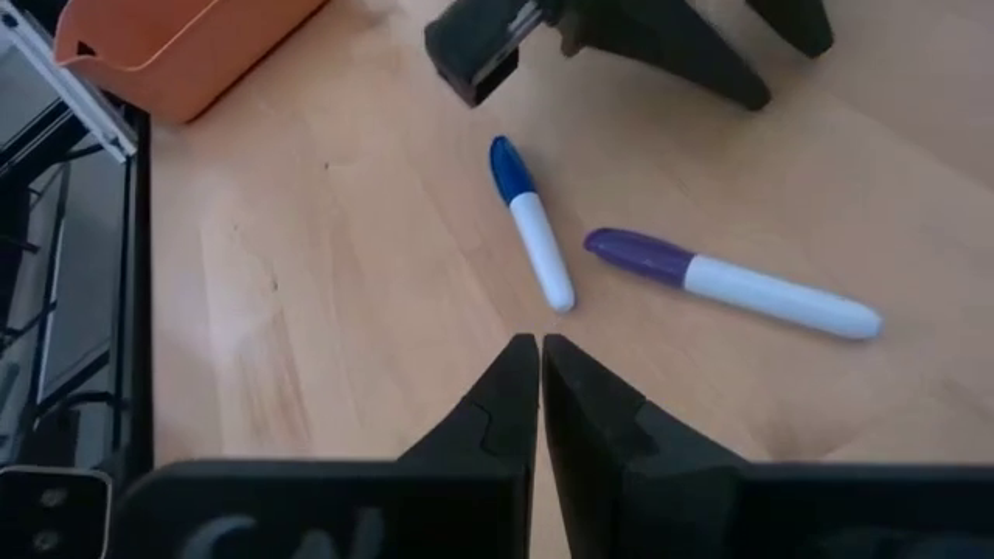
- How far should the jaws open to grab the purple marker @ (702,274)? I need it in m. Round it.
- 0.01 metres.
- Depth of the blue-capped marker @ (508,170) from the viewer?
1: 0.30 metres
2: 0.21 metres
3: 0.59 metres
4: 0.42 metres
- 2
- farther from camera: the orange bin @ (163,52) or the purple marker @ (702,274)?
1: the orange bin
2: the purple marker
- 1
